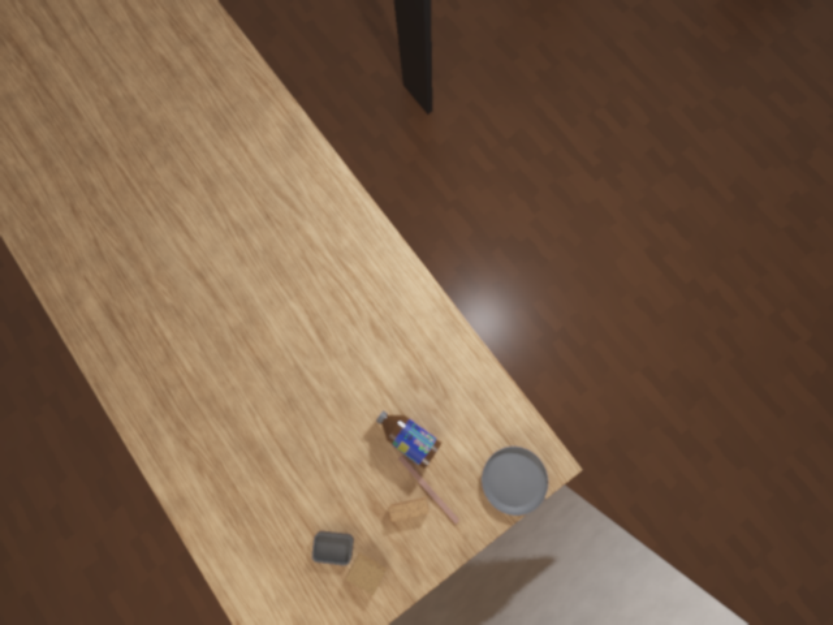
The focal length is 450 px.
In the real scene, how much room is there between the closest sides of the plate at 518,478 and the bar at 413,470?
8 cm

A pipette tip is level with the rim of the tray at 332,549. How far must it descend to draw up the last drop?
1 cm

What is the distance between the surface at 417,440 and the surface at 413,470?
10 cm

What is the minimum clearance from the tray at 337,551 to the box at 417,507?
10 cm

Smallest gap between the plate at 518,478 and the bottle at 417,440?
11 cm

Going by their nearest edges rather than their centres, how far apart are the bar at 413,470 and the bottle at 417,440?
2 cm

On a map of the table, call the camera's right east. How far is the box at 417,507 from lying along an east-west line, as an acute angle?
12 degrees

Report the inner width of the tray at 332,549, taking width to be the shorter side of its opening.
5 cm

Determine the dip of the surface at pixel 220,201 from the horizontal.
0 degrees

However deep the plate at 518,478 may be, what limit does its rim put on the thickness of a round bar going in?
14 cm

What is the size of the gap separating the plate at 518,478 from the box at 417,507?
13 cm

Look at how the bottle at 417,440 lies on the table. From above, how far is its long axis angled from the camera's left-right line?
36 degrees

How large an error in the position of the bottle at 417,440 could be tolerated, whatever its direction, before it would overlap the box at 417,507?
7 cm

